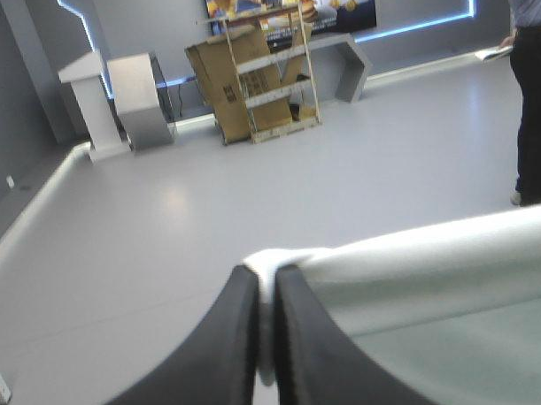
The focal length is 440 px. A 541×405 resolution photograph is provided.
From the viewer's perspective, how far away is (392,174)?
2.864 metres

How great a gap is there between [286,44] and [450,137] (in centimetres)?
177.0

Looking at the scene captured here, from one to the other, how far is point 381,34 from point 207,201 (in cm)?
356.8

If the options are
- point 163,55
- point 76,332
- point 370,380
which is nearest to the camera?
point 370,380

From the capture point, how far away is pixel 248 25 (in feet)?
11.954

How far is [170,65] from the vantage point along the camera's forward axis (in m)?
4.791

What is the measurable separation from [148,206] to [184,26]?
7.935 feet

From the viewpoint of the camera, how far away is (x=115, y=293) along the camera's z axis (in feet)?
7.188

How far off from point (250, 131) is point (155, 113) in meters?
0.885

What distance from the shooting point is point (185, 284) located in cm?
218.1

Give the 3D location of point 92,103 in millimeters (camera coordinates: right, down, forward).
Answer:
(-1762, -989, 4296)

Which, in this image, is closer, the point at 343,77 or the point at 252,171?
the point at 252,171

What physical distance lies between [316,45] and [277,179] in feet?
6.333

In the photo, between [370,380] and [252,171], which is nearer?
[370,380]

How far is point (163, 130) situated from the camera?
13.511 feet

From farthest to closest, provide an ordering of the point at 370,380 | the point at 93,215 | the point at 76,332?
1. the point at 93,215
2. the point at 76,332
3. the point at 370,380

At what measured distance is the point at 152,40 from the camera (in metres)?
4.708

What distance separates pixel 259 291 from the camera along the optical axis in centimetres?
10.7

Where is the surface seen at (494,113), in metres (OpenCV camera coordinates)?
(1.732, -0.692, 3.412)

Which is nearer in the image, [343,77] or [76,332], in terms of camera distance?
[76,332]

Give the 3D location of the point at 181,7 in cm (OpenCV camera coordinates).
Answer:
(-93.9, -205.6, 452.0)

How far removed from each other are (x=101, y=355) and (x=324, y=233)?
121.5 cm

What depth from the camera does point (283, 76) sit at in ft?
13.281
